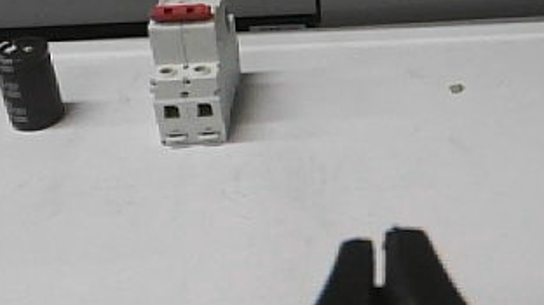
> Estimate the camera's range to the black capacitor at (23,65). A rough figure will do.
~47 cm
